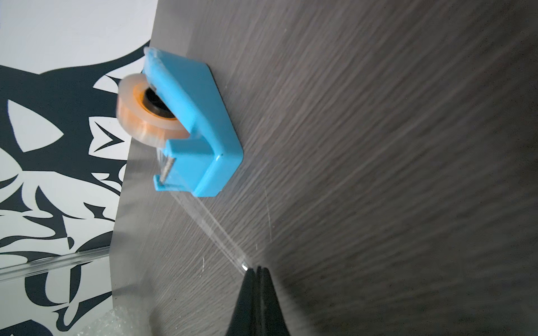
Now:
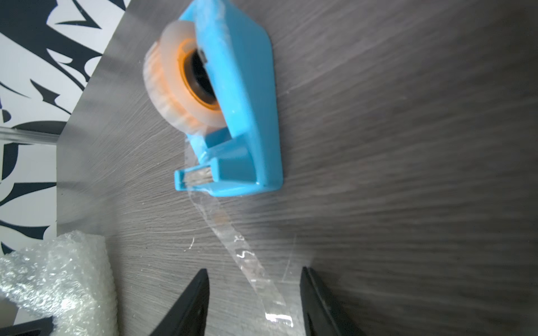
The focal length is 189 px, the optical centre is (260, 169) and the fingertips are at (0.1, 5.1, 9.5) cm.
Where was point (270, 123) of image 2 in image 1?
[218, 114]
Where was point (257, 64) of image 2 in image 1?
[195, 78]
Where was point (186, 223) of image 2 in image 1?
[195, 247]
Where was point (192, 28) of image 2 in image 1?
[143, 75]
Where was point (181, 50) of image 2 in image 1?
[136, 91]
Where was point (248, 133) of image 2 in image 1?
[196, 121]
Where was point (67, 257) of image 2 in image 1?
[112, 334]
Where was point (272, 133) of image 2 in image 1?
[223, 120]
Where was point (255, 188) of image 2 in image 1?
[216, 162]
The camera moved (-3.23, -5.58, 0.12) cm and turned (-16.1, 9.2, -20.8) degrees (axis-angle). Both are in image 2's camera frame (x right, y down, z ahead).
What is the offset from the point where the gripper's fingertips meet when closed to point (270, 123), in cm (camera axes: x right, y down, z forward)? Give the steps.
Match in image 1: (218, 114)
Lens distortion: small
Corrected for the turn = (218, 114) rotated by (16.1, -9.2, 20.8) degrees = (214, 26)
Disparity in y = 26 - 123 = -97 px
Pixels from centre = 26 - 169 = -143 px
Depth = (focal length * move down - pixels from centre * move ahead) / disparity = (189 * (-5.58) - (-143) * 0.12) / (-97) = (-1054.62 - (-17.16)) / (-97) = -1037.46 / (-97) = 10.7 cm
Right of the camera: about 0.6 cm
Down from the camera: about -2.4 cm
From the fingertips = (right, down, depth) - fingertips = (0.6, -2.4, 10.7) - (0.1, 5.1, 9.5) = (0.5, -7.5, 1.2) cm
Between the fingers? no
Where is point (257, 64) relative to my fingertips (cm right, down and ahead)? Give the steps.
Match in image 1: (195, 78)
Lens distortion: small
Corrected for the turn = (195, 78) rotated by (16.1, -9.2, 20.8) degrees = (200, -40)
Disparity in y = -40 - 64 = -104 px
Pixels from centre = -40 - 169 = -209 px
Depth = (focal length * move down - pixels from centre * move ahead) / disparity = (189 * (-5.58) - (-209) * 0.12) / (-104) = (-1054.62 - (-25.08)) / (-104) = -1029.54 / (-104) = 9.9 cm
Right of the camera: about -0.1 cm
Down from the camera: about -5.1 cm
From the fingertips = (right, down, depth) - fingertips = (-0.1, -5.1, 9.9) - (0.1, 5.1, 9.5) = (-0.2, -10.2, 0.4) cm
Between the fingers? no
